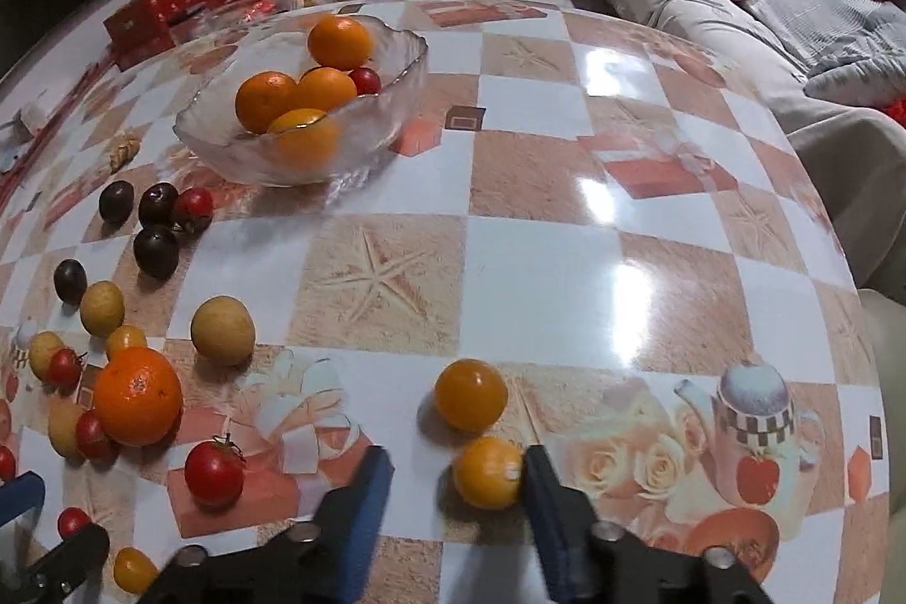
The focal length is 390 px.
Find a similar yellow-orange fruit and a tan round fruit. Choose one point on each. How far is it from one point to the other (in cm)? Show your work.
Similar yellow-orange fruit: pixel (486, 472), depth ≈ 11.0 cm
Tan round fruit: pixel (220, 325), depth ≈ 12.1 cm
Offset across the image ≈ 10.2 cm
Depth offset = 12.1 − 11.0 = 1.1 cm
Total distance = √(offset across the image² + depth offset²) = √(10.2² + 1.1²) = 10.3 cm
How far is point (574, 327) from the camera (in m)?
0.14
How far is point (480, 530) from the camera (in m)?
0.12
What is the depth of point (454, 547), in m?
0.12
